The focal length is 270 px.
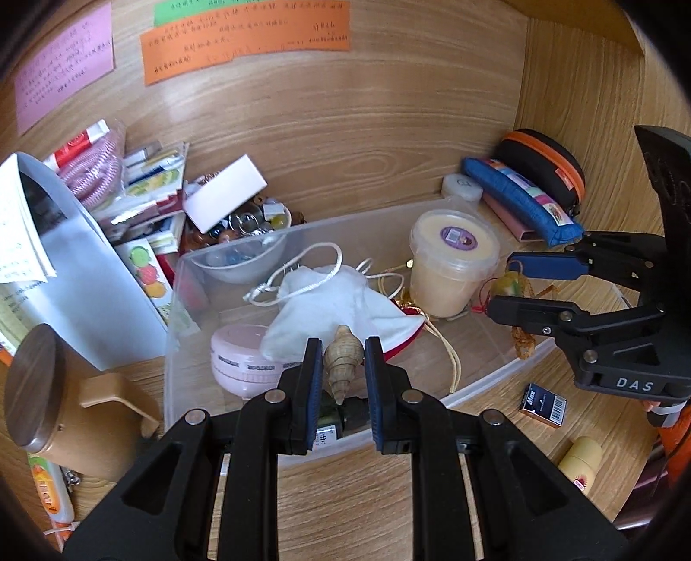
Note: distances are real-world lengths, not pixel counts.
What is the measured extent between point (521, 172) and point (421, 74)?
20.5cm

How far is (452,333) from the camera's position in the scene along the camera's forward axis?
219mm

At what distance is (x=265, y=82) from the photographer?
0.20 metres

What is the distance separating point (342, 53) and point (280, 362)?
0.950ft

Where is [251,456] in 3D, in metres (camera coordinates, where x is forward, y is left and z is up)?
(0.051, 0.023, -0.043)

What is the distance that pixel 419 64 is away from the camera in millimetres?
235

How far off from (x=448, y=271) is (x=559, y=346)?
3.43 inches

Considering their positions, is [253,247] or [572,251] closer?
[572,251]

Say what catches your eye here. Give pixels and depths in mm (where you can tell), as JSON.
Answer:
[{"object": "spiral seashell", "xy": [342, 360], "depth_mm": 114}, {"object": "clear plastic bin", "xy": [225, 250]}]

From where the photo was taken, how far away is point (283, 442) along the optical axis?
0.06 meters

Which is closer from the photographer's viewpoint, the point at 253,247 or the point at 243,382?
the point at 243,382

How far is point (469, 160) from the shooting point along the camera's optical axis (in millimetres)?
349

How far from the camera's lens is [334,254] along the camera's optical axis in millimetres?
235

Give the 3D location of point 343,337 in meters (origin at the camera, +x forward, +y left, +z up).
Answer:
(0.124, 0.001, -0.028)

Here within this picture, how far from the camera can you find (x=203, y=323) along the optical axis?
0.20m

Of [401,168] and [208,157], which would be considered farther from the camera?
[401,168]

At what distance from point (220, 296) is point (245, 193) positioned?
98 mm

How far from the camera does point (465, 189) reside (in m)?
0.35
